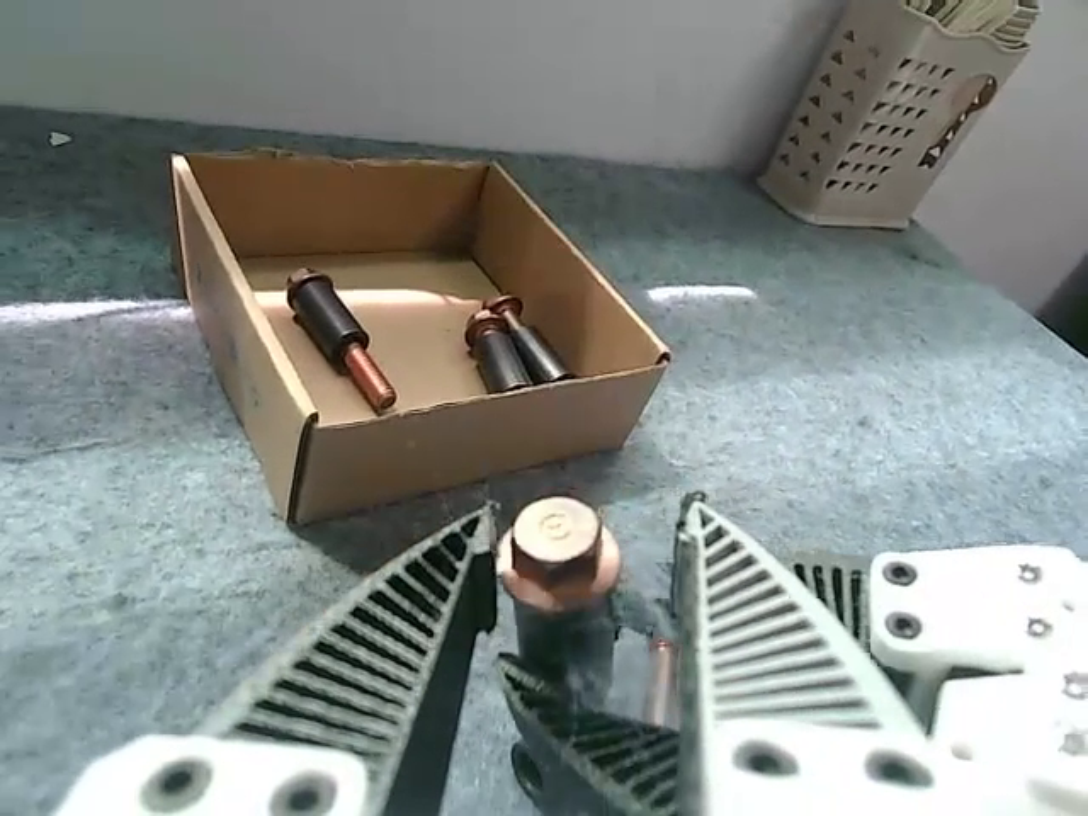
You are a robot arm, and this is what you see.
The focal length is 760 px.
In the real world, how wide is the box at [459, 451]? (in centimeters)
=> ~16.0 cm
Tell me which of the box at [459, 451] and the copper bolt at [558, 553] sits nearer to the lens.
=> the copper bolt
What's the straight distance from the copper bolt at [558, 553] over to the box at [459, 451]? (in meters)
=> ~0.155 m
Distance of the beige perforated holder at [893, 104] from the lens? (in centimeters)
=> ~56.5 cm
